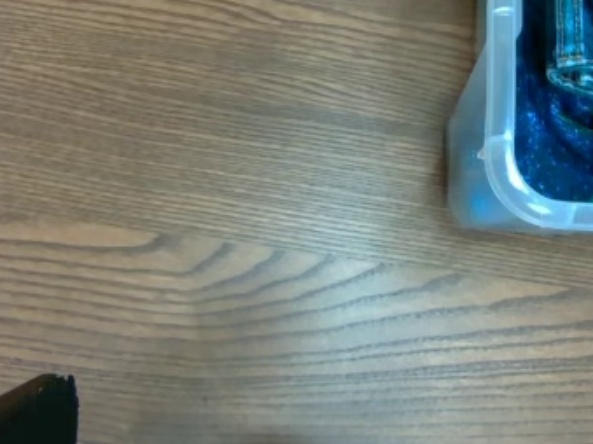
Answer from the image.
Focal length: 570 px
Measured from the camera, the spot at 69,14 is 36.9 centimetres away.
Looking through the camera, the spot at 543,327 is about 33.9 centimetres away.
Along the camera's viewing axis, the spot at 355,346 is 33.6 centimetres out.
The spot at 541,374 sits 33.4 centimetres from the camera.
